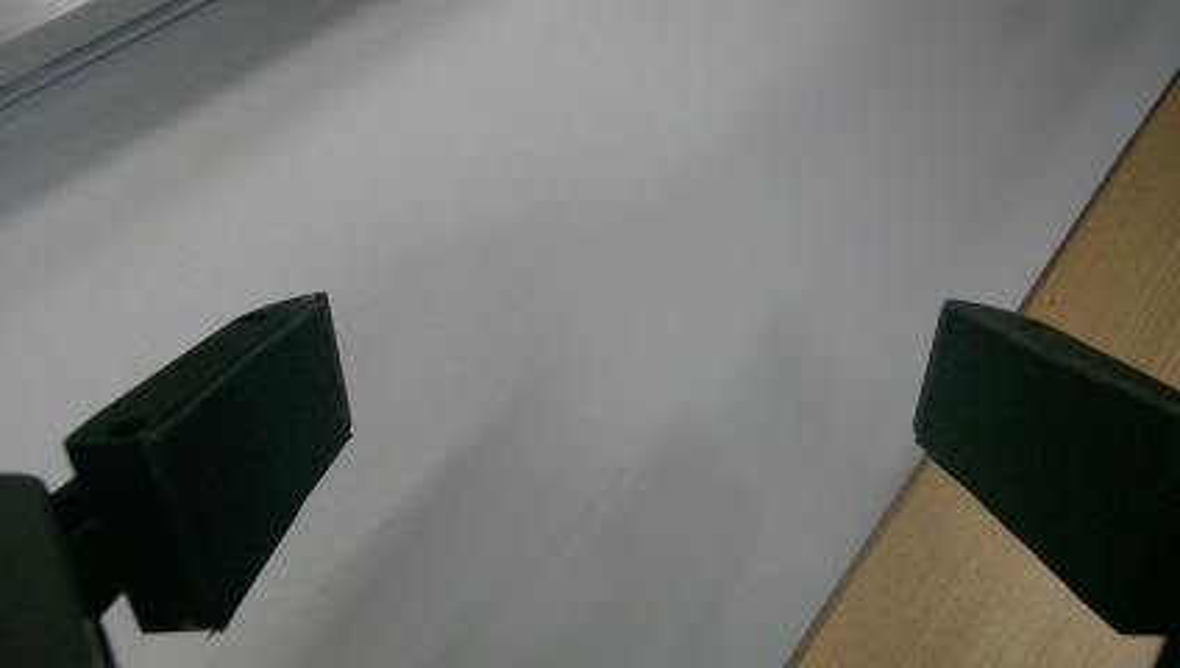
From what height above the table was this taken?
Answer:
12.4 cm
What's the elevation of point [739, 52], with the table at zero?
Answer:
0.0 cm
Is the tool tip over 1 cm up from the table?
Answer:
Yes
